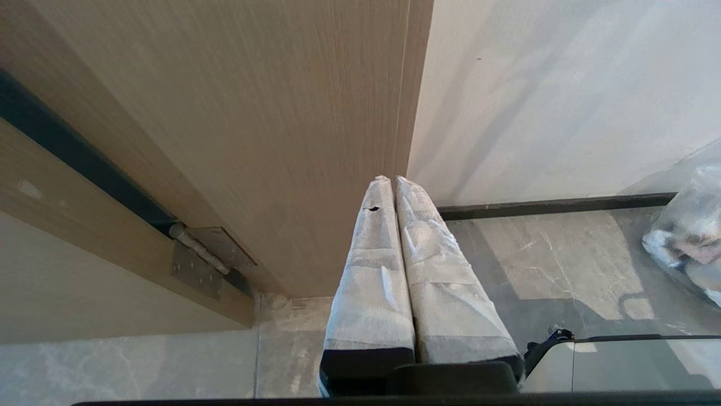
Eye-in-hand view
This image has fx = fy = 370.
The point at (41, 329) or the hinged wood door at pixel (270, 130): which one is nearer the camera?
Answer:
the hinged wood door at pixel (270, 130)
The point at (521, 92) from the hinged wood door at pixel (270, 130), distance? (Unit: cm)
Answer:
~35.7 centimetres
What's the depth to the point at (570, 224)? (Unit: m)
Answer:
~0.792 metres
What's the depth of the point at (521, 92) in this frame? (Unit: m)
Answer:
~0.479 metres
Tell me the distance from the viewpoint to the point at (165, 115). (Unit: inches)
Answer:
~10.1 inches
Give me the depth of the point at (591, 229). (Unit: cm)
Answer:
~78.5 centimetres
